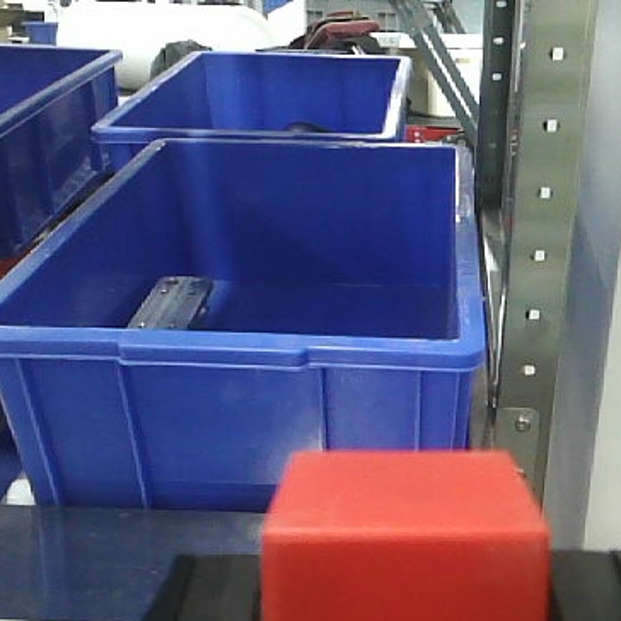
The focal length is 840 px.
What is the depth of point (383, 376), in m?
0.54
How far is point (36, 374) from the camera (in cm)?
55.6
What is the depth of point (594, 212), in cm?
79.7
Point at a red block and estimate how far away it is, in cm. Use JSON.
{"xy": [406, 562], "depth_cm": 9.7}
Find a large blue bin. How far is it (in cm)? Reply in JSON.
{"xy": [277, 94], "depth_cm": 129.0}
